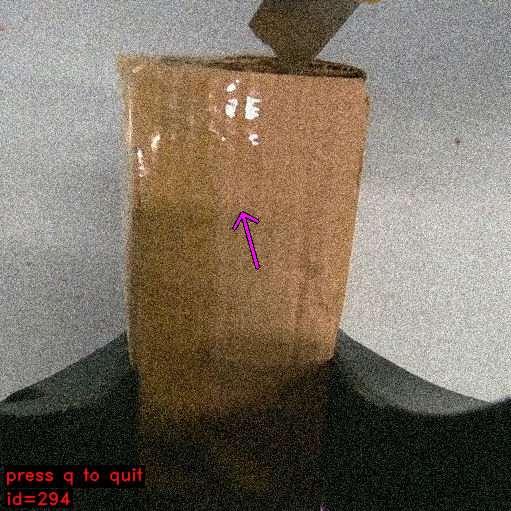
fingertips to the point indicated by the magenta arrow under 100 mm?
Yes.
